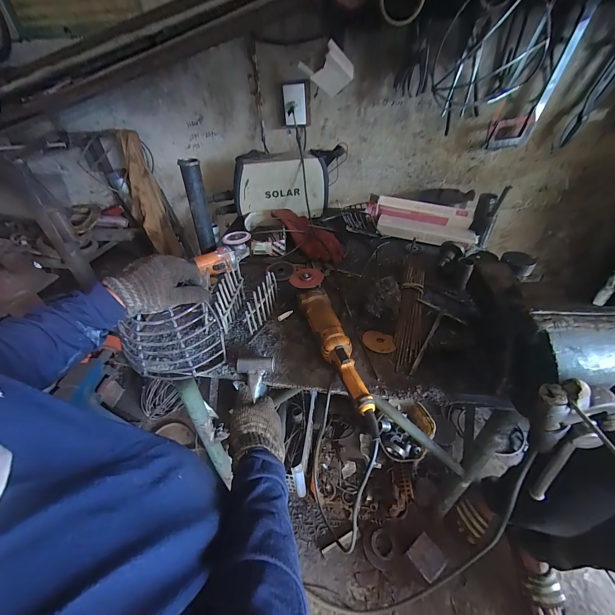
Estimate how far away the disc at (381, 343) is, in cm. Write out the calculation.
Endpoints: (362, 338), (395, 347)
True size ≈ 7.7 cm
Size in the image = sqrt((395 - 362)^2 + (347 - 338)^2) = 34 px
Focal length ≈ 280 px
Distance = focal length * true size / size in the image = 280 * 7.7 / 34 = 63.4 cm
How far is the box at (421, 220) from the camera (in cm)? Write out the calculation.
Endpoints: (366, 209), (470, 225)
True size ≈ 35.1 cm
Size in the image = sqrt((470 - 366)^2 + (225 - 209)^2) = 105 px
Distance = focal length * true size / size in the image = 280 * 35.1 / 105 = 93.6 cm
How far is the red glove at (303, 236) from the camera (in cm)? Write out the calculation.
Endpoints: (271, 215), (343, 258)
True size ≈ 28.4 cm
Size in the image = sqrt((343 - 271)^2 + (258 - 215)^2) = 84 px
Distance = focal length * true size / size in the image = 280 * 28.4 / 84 = 94.7 cm
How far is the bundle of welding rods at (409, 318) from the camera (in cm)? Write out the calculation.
Endpoints: (417, 266), (403, 372)
True size ≈ 25.5 cm
Size in the image = sqrt((417 - 403)^2 + (372 - 266)^2) = 107 px
Distance = focal length * true size / size in the image = 280 * 25.5 / 107 = 66.7 cm
